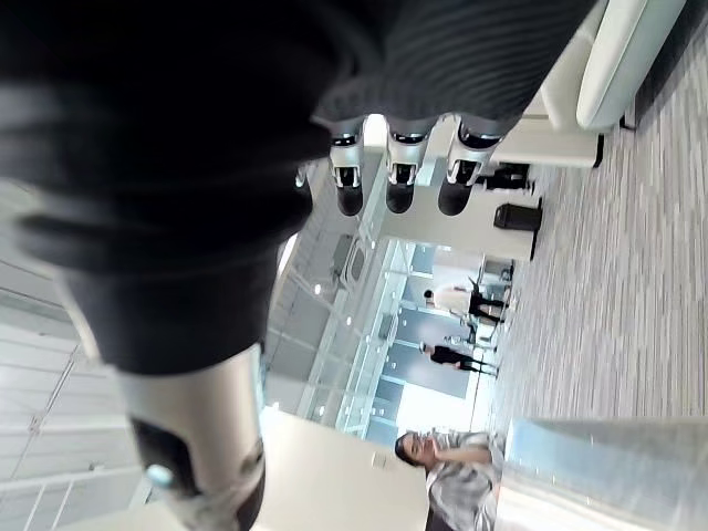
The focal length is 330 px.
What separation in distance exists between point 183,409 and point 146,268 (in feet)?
0.101

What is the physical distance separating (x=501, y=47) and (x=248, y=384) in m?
0.083

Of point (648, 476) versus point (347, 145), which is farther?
point (648, 476)

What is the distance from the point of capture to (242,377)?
0.069 meters

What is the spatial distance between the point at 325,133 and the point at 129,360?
0.176 ft

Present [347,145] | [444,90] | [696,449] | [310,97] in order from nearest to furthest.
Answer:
[310,97], [444,90], [347,145], [696,449]

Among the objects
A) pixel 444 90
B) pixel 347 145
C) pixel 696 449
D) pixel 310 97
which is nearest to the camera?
pixel 310 97

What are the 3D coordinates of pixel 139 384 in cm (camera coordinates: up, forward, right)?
(-2.0, 6.3, -3.8)

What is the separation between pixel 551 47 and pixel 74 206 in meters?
0.088

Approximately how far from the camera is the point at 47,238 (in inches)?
1.92

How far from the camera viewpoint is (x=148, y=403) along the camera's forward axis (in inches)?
2.53

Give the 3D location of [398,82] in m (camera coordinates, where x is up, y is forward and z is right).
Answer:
(0.040, 0.069, 0.011)

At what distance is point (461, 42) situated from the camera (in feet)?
0.200

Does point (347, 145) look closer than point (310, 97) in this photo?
No

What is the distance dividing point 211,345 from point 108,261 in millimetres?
22

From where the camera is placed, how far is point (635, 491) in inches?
8.43

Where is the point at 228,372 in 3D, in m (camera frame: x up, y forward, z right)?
(-0.018, 0.066, -0.023)

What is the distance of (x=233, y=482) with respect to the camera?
75 mm

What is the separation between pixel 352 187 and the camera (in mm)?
178

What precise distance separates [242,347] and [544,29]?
0.082 meters

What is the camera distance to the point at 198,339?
0.060m

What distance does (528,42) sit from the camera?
0.206ft

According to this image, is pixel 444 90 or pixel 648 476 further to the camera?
pixel 648 476
